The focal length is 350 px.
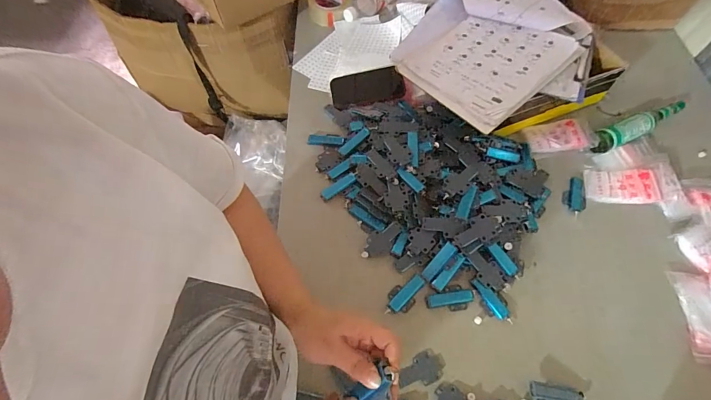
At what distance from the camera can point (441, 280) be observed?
23.69 inches

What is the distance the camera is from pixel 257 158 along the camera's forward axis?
108.2 centimetres

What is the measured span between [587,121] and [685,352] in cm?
49.3

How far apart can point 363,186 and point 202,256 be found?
423 mm

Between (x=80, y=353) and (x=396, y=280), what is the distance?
0.46m

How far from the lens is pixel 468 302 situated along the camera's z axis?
0.59 metres

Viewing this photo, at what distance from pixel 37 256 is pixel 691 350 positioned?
0.81 meters

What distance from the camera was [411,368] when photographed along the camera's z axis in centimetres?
54.4

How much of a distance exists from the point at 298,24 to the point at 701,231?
39.27 inches

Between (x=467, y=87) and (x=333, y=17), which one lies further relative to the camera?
(x=333, y=17)

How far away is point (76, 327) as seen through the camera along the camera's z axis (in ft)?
0.70

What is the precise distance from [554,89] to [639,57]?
0.40 meters

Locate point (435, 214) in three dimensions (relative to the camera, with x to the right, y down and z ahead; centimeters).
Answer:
(14.1, 2.5, 62.4)

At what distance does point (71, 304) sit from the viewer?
0.21 m

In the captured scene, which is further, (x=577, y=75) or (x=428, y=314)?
(x=577, y=75)

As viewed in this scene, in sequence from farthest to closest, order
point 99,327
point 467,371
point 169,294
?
point 467,371 > point 169,294 > point 99,327

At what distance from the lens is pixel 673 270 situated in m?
0.61

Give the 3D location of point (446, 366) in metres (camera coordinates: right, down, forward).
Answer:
(0.142, 0.260, 0.548)

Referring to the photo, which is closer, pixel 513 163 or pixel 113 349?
pixel 113 349

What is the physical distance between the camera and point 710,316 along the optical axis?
57.3 centimetres

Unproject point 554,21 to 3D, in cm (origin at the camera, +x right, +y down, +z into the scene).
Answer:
(41.3, -37.0, 72.9)

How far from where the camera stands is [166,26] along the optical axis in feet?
2.87

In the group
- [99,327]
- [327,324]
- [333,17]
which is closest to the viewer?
[99,327]
